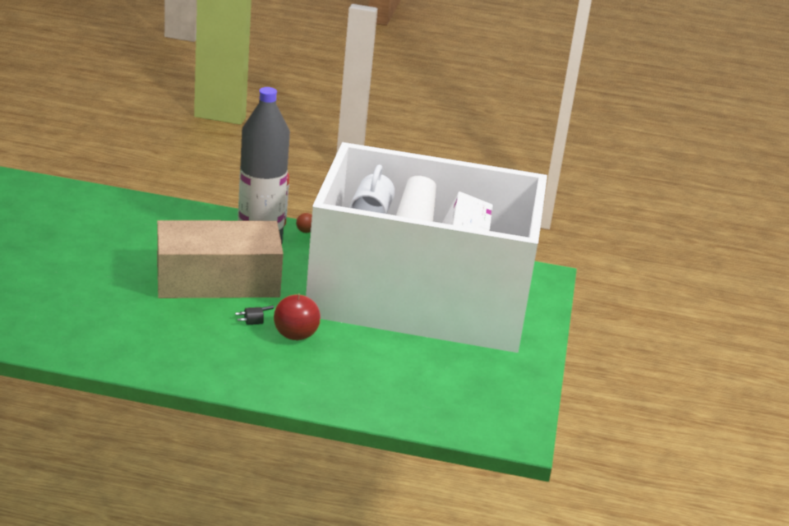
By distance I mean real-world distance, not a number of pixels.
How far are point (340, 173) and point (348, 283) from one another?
22.4 centimetres

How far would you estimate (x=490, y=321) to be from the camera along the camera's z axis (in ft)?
7.455

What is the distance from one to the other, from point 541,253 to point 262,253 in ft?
5.527

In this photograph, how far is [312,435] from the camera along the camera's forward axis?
2.083 m

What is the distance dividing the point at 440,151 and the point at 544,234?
1.939ft

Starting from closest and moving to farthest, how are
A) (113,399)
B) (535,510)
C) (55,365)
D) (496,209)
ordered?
1. (55,365)
2. (496,209)
3. (535,510)
4. (113,399)

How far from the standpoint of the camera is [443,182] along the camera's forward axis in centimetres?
243.1

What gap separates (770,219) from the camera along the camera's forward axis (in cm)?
420.4

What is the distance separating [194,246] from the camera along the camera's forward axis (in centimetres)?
231.6

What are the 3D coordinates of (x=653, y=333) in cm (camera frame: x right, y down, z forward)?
(69.7, 18.9, 355.3)

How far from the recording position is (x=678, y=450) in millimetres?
3117

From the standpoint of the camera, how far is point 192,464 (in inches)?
114.16

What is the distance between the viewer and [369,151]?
7.954 feet

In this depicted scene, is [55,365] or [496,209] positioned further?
[496,209]

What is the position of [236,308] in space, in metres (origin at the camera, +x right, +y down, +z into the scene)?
(-0.278, 0.080, 2.326)

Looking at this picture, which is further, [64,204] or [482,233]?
[64,204]

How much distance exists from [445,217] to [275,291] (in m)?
0.335

